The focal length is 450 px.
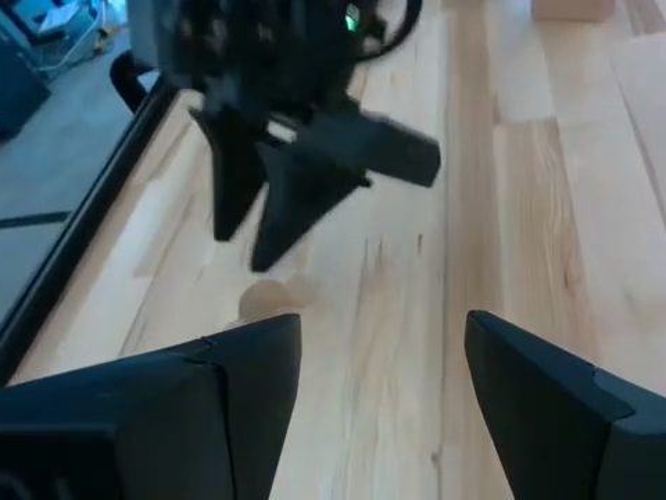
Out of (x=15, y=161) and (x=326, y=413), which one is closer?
(x=326, y=413)

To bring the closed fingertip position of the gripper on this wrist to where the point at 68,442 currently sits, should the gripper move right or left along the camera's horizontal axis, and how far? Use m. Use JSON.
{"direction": "left", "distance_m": 0.033}

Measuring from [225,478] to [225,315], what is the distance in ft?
0.851

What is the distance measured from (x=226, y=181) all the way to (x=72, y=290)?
0.213m

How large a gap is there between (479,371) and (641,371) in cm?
16.2

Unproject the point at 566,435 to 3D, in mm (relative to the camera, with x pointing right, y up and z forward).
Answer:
(34, -27, 65)

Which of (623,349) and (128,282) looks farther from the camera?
(128,282)

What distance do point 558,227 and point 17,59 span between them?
366.4 centimetres

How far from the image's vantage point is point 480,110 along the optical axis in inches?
13.83

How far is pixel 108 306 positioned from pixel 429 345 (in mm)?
257

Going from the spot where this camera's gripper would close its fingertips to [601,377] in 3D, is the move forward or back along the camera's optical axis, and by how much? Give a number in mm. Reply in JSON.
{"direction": "back", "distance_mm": 40}

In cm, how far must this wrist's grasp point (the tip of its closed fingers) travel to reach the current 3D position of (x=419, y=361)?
14.6

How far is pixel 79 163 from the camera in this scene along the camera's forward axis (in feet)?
7.887

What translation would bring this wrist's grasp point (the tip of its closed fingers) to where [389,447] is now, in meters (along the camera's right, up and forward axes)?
(0.016, -0.079, 0.114)

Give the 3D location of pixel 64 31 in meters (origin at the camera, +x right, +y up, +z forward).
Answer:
(-2.082, 1.694, 3.502)

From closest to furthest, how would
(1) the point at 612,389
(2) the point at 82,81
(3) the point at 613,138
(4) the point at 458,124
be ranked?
1. (1) the point at 612,389
2. (3) the point at 613,138
3. (4) the point at 458,124
4. (2) the point at 82,81

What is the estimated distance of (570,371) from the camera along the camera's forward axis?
71 millimetres

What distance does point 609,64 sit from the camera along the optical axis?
336 mm

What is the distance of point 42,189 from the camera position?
235.7 centimetres

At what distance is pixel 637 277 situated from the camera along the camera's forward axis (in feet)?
0.765

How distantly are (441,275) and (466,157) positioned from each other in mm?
103

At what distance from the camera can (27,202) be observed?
7.671ft

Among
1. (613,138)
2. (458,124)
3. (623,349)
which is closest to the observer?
(623,349)

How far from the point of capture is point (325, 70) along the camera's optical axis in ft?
0.702

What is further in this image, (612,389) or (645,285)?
(645,285)

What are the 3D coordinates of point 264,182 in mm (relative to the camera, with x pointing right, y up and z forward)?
(-43, 42, 282)

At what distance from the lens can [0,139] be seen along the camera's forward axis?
9.727ft
